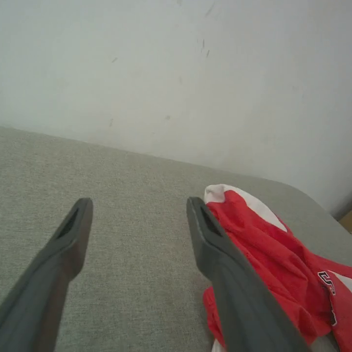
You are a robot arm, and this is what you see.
Operator: I want to know how far the garment at pixel <277, 253> is from the camera. (Unit: inches) Use a full sentence.
Robot: The distance from the camera to the garment at pixel <277, 253> is 9.9 inches.
Operator: Please identify which of the point at <166, 335> and the point at <338, 231> is nearest the camera. Use a full sentence.
Robot: Between the point at <166, 335> and the point at <338, 231>, the one more in the foreground is the point at <166, 335>.
Operator: Straight-line distance, the garment at pixel <277, 253> to the point at <61, 153>? (Unit: inches) Use a full sentence.
Robot: The straight-line distance between the garment at pixel <277, 253> and the point at <61, 153> is 12.0 inches.
Operator: How far is the point at <239, 200> away from the point at <189, 144>? (Unit: inches) Use a full sentence.
Robot: The actual distance between the point at <239, 200> and the point at <189, 144> is close to 14.5 inches.
Operator: Would the point at <239, 200> be more than 6 inches from the camera in this shot? (yes/no)
Robot: yes
Operator: How far does the point at <150, 64> sit from the point at <338, 231>? (Unit: inches) Use a full sentence.
Robot: The point at <150, 64> lies at a distance from the point at <338, 231> of about 20.6 inches.
Operator: Between the point at <189, 144> and the point at <150, 64>, which is further from where the shot was taken? Use a full sentence.
Robot: As for the point at <150, 64> and the point at <189, 144>, the farther away is the point at <189, 144>.
Operator: Let me check the distance from the point at <114, 237> to the point at <166, 335>. (Unit: inches) Use a full sentence.
Robot: A straight line from the point at <114, 237> to the point at <166, 335> would be 3.9 inches long.
